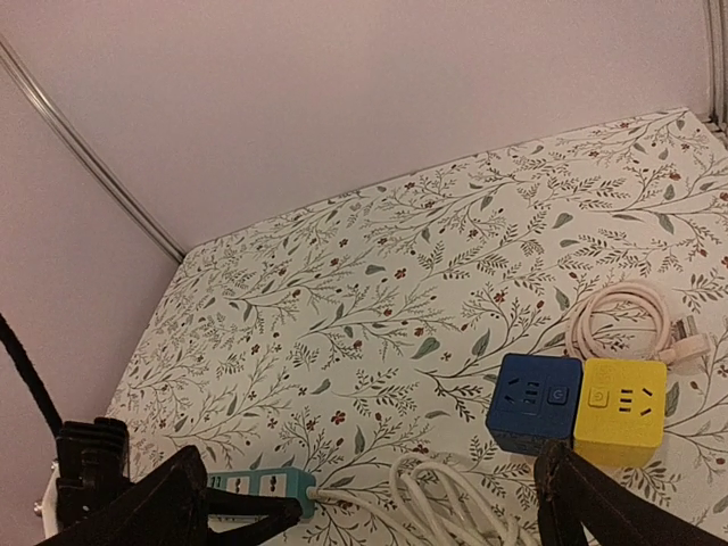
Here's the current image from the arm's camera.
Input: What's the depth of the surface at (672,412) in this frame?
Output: 9.3 inches
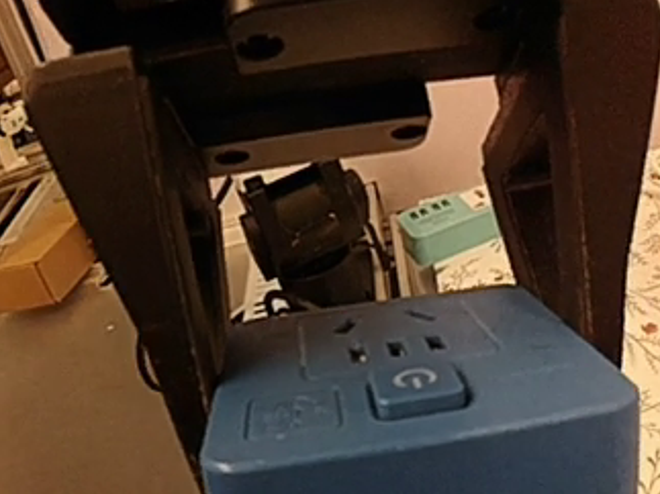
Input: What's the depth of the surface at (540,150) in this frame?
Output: 5.1 inches
